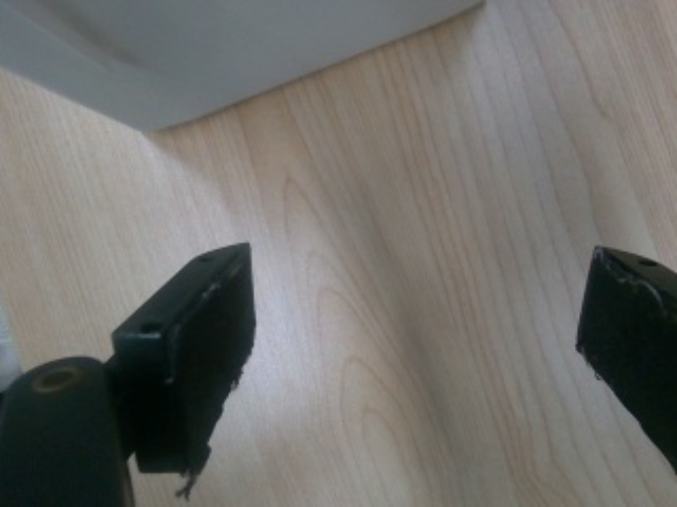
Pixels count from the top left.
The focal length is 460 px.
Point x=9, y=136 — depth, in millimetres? around 195 mm
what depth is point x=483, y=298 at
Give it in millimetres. around 181 mm
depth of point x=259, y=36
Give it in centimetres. around 13.9 cm
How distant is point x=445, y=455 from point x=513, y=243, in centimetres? around 9.0 cm
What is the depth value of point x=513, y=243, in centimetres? around 18.0 cm
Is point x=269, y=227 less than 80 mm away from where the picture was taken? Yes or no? no
